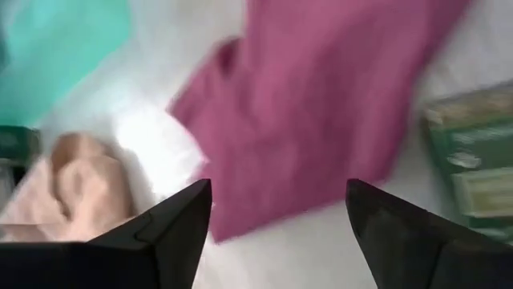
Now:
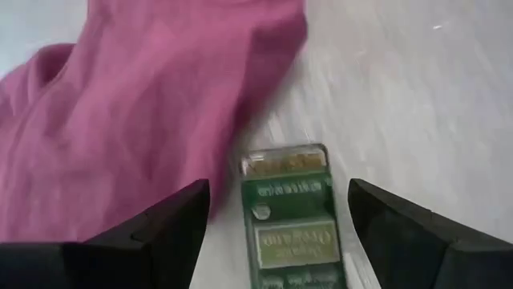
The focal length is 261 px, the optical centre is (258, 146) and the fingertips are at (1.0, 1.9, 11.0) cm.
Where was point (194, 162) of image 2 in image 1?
[371, 123]
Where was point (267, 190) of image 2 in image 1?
[469, 136]
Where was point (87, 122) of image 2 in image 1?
[271, 99]
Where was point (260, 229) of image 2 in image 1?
[467, 180]
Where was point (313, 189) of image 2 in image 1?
out of view
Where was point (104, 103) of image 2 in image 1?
[283, 80]
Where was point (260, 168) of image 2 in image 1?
[457, 116]
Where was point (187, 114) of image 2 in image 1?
[362, 74]
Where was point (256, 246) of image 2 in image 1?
[465, 195]
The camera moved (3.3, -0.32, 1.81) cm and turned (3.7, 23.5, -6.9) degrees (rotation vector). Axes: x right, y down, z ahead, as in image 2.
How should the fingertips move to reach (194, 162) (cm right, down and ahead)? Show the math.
Match in image 1: (371, 123)
Lens distortion: small
Corrected for the turn = (371, 123) rotated by (-3.7, -23.5, 6.9) degrees = (258, 148)
Parallax in x = 258 - 194 = 64 px
Pixels from centre = 258 - 258 = 0 px
Depth = (focal length × move right - pixels from centre × move ahead) / parallax = (261 × 3.3 - 0 × 1.81) / 64 = (861.3 - 0) / 64 = 861.3 / 64 = 13.5 cm
Right of the camera = (x - centre x) × depth / focal length = (194 - 258) × 13.5 / 261 = -3.3 cm
Down from the camera = (y - centre y) × depth / focal length = (162 - 146) × 13.5 / 261 = 0.8 cm
Offset = (right, down, depth) - fingertips = (-3.3, 0.8, 13.5) - (1.0, 1.9, 11.0) = (-4.3, -1.1, 2.5) cm
Between the fingers? no
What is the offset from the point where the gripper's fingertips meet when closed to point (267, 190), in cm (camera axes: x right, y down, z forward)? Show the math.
Match in image 1: (469, 136)
Lens distortion: small
Corrected for the turn = (469, 136) rotated by (-3.7, -23.5, 6.9) degrees = (329, 168)
Parallax in x = 329 - 267 = 62 px
Pixels from centre = 329 - 258 = 71 px
Depth = (focal length × move right - pixels from centre × move ahead) / parallax = (261 × 3.3 - 71 × 1.81) / 62 = (861.3 - 128.51) / 62 = 732.79 / 62 = 11.8 cm
Right of the camera = (x - centre x) × depth / focal length = (267 - 258) × 11.8 / 261 = 0.4 cm
Down from the camera = (y - centre y) × depth / focal length = (190 - 146) × 11.8 / 261 = 2.0 cm
Offset = (right, down, depth) - fingertips = (0.4, 2.0, 11.8) - (1.0, 1.9, 11.0) = (-0.6, 0.1, 0.8) cm
Between the fingers? maybe
